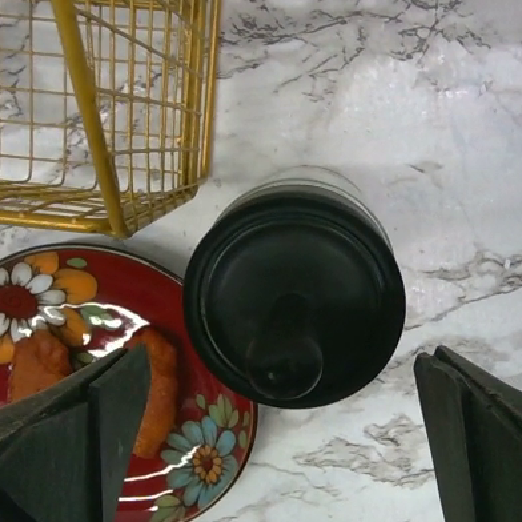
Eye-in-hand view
Side offset from my fingertips to the plate @ (89, 293)?
a: left: 3.8 inches
b: right: 3.8 inches

a

I want to know how far the plate @ (89, 293) is from the camera.
a: 9.8 inches
b: 6.7 inches

a

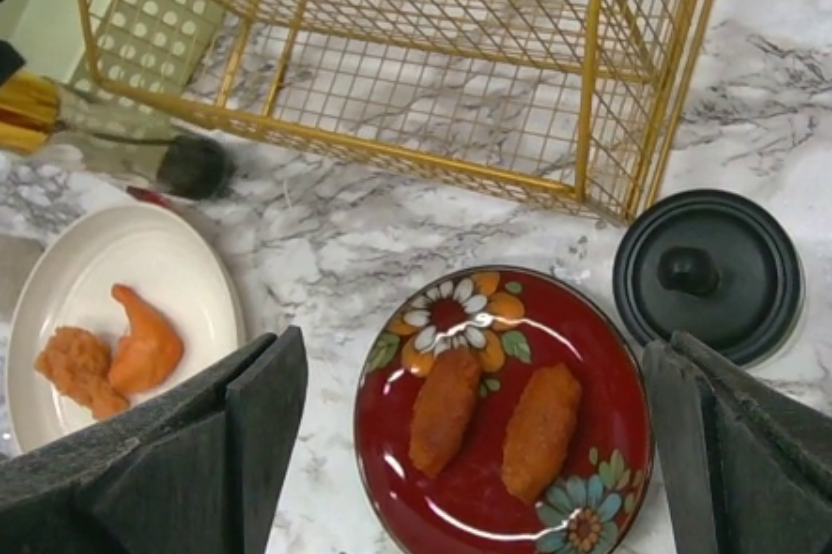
Side offset from my fingertips to the black lid @ (708, 269)?
a: left: 2.5 inches
b: right: 2.5 inches

b

I want to know how far the black lid @ (708, 269) is from the camera.
a: 36.8 inches
b: 17.6 inches
c: 8.4 inches

c

